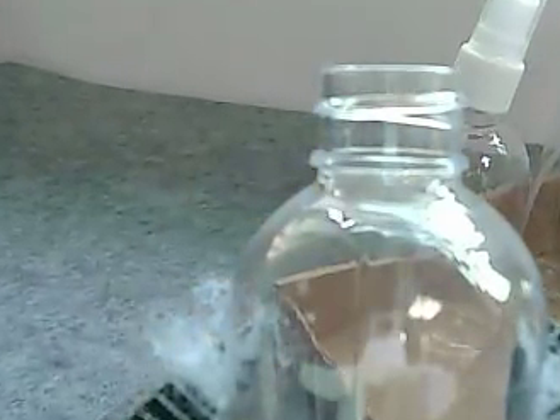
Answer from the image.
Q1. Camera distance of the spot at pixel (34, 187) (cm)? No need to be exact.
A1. 44 centimeters from the camera.

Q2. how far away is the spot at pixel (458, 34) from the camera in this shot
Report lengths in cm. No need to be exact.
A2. Its depth is about 44 centimeters.

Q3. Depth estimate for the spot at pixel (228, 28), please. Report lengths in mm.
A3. Its depth is about 504 millimeters.

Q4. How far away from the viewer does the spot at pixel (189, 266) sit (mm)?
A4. The camera is 368 millimeters from the spot at pixel (189, 266).

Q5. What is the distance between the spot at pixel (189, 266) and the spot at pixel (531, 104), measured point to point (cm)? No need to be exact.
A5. approx 22 centimeters

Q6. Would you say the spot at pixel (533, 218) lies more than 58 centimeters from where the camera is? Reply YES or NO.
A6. NO.

